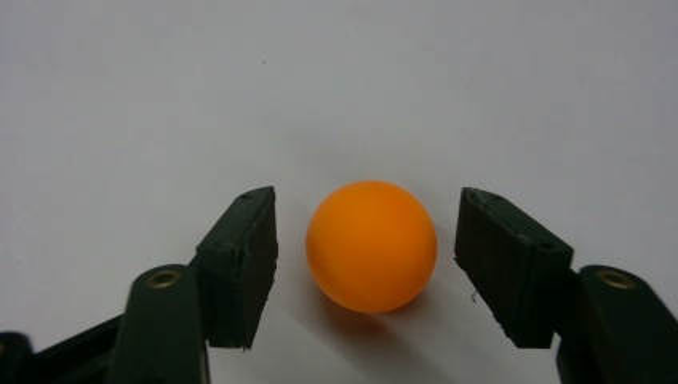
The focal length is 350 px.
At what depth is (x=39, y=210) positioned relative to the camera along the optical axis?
13.5 centimetres

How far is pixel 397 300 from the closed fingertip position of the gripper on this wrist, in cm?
3.0

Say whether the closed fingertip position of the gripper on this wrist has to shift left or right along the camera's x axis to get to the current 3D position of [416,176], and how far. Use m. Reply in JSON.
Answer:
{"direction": "right", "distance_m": 0.024}

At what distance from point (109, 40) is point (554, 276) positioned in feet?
0.720

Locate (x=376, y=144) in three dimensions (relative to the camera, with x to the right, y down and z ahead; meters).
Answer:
(0.017, -0.020, 0.153)

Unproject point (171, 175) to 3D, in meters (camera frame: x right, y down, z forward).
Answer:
(-0.069, -0.007, 0.144)

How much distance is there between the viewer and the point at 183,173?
14.4 cm

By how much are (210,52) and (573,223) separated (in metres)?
0.184

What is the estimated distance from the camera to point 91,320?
0.382ft

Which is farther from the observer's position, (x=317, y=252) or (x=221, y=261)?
(x=317, y=252)

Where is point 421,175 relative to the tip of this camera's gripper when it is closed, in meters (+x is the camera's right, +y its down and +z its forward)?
(0.026, -0.013, 0.034)

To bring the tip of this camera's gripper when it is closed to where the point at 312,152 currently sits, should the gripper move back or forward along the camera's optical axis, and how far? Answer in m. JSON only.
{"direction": "forward", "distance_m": 0.038}

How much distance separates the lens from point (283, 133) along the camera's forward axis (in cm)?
15.5

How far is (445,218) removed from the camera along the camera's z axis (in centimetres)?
13.7

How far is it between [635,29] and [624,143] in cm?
8.5

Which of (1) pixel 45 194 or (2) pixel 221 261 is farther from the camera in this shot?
(1) pixel 45 194

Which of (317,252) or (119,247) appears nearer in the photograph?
(317,252)

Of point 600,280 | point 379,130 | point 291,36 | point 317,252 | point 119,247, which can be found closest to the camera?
point 600,280

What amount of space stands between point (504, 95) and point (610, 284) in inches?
4.96

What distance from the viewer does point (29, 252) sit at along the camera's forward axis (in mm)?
127

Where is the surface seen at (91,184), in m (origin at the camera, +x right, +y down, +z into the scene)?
(-0.101, -0.003, 0.141)

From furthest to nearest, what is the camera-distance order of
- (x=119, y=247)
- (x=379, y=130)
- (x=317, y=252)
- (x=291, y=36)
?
(x=291, y=36) > (x=379, y=130) > (x=119, y=247) > (x=317, y=252)

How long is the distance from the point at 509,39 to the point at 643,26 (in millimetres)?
79

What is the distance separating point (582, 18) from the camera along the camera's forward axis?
0.196m

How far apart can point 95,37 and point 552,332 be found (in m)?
0.233

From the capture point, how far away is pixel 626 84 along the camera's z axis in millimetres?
173

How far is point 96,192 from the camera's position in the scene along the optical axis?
0.139 m
